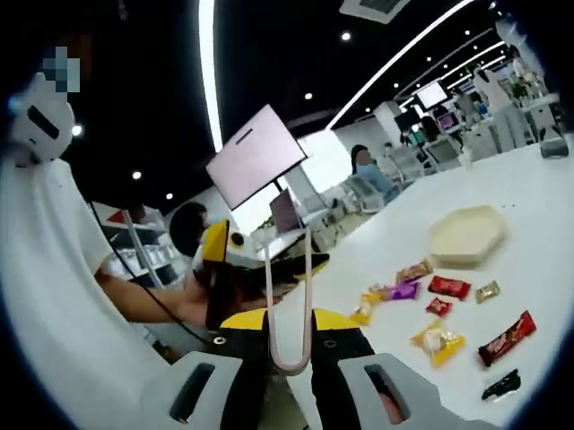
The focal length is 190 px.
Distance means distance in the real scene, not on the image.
Q: Straight-line distance, pixel (445, 275) to pixel (442, 250)? Roughly is fine.
A: 9 cm
Q: Is pixel (143, 236) nearer the camera than pixel (442, 250), or is it the reverse?
A: Pixel (442, 250)
Q: Please compute the straight-line distance between pixel (449, 194) and pixel (214, 131). Roughly is fine.
A: 281 cm
Q: From where the camera is, is pixel (449, 194) the more distant one compared to pixel (330, 307)?
A: Yep
Q: Which is the closer of the two, pixel (445, 275) or pixel (214, 131)?
A: Pixel (445, 275)
